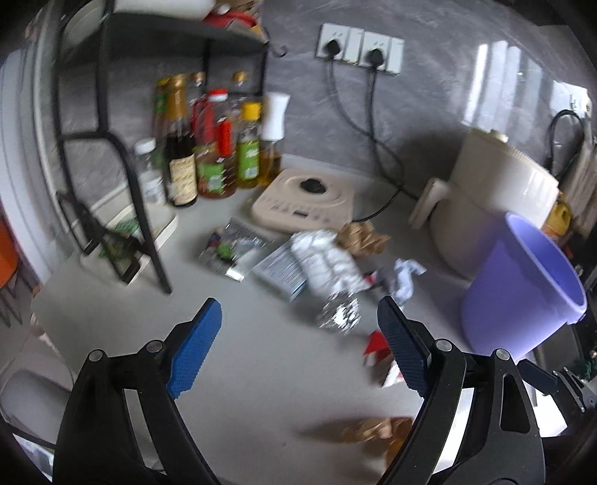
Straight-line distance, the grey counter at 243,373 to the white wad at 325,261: 17.3 cm.
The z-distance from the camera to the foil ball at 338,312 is 23.4 cm.
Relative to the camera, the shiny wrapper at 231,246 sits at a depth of 28.5 cm.
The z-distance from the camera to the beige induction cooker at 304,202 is 42.0 cm.
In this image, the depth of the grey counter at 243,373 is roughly 20.1 cm.
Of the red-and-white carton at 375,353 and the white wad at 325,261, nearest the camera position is the red-and-white carton.
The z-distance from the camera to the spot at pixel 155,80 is 30.7 cm.
